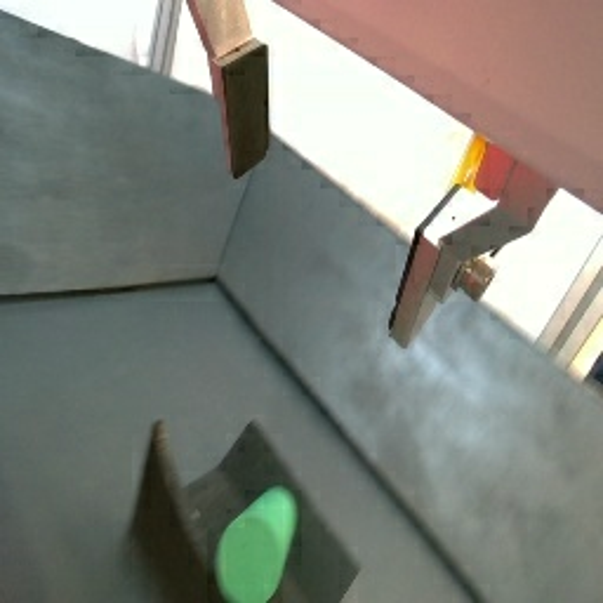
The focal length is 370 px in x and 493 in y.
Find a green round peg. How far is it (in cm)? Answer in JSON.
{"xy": [253, 554], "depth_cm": 18.0}
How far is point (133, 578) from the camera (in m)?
0.229
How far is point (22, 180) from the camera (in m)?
0.346
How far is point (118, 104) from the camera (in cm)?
42.4
